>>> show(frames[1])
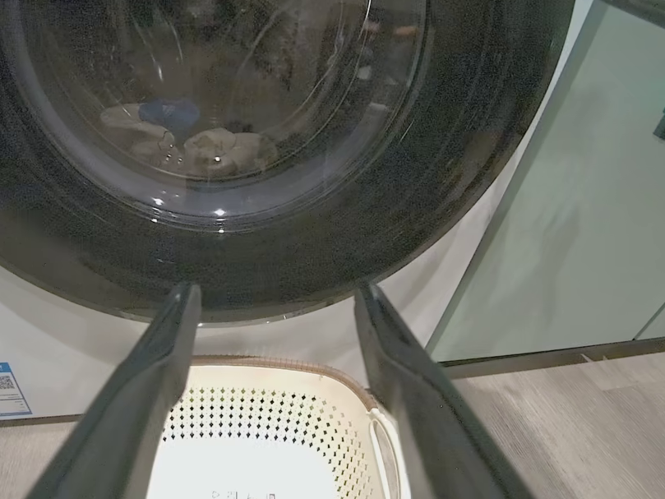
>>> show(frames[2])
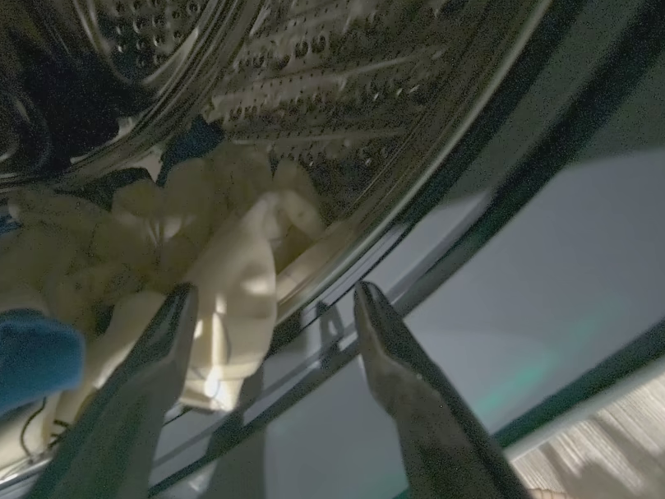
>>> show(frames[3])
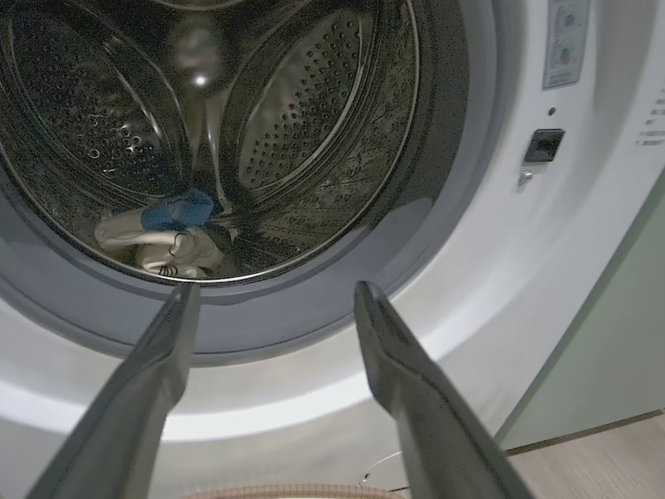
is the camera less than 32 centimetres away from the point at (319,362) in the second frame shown yes
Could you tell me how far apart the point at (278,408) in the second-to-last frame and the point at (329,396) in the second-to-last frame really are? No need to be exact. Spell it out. two centimetres
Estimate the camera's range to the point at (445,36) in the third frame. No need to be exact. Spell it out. twenty-four centimetres
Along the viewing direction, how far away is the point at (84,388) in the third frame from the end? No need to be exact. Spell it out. forty-seven centimetres
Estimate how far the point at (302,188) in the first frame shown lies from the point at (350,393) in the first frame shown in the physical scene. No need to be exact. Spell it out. twenty-five centimetres
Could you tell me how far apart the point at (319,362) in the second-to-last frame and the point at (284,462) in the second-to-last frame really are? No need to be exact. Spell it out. five centimetres
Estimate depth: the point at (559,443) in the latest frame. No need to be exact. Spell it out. sixty-seven centimetres
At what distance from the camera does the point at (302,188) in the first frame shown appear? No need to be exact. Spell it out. thirty-eight centimetres
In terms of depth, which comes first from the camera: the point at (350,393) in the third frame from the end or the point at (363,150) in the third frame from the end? the point at (363,150) in the third frame from the end
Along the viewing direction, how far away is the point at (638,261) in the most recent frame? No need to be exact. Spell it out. thirty-six centimetres
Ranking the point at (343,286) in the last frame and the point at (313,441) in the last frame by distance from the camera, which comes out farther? the point at (313,441) in the last frame
